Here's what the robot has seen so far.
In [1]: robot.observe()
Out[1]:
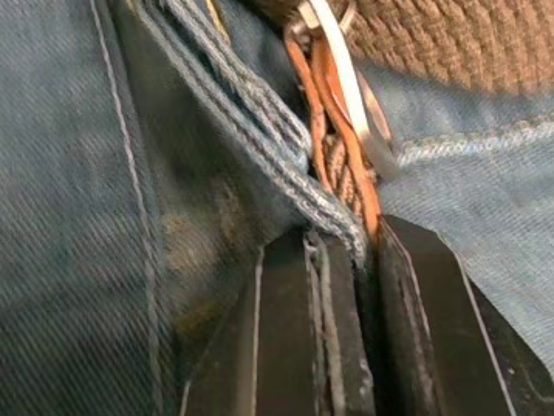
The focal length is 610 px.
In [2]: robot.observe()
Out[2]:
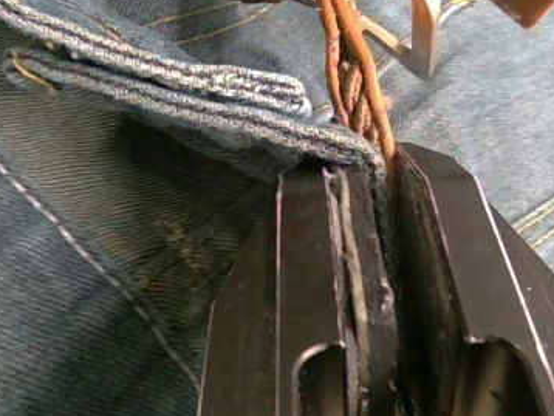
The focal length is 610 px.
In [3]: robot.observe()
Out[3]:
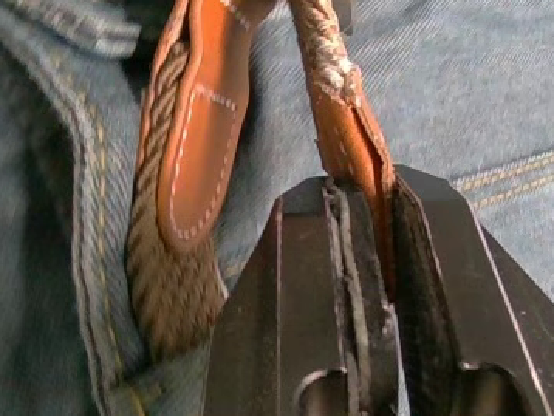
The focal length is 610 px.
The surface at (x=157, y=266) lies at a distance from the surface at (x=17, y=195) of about 1.5 inches.
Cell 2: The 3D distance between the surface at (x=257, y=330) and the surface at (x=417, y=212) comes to 1.0 inches.
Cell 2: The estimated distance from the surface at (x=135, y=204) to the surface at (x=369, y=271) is 2.3 inches.
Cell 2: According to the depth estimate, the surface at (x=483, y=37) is 6.7 inches from the camera.
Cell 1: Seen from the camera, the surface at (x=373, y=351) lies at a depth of 3.0 inches.
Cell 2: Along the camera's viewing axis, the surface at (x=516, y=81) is 6.6 inches out.
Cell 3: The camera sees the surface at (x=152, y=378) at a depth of 4.3 inches.
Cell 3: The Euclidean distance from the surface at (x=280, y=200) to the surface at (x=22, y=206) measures 2.6 inches.
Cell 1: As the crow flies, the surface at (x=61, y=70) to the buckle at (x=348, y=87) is 2.4 inches.
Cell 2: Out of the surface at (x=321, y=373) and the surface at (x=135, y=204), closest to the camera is the surface at (x=321, y=373).
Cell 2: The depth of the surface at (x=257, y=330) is 2.5 inches.
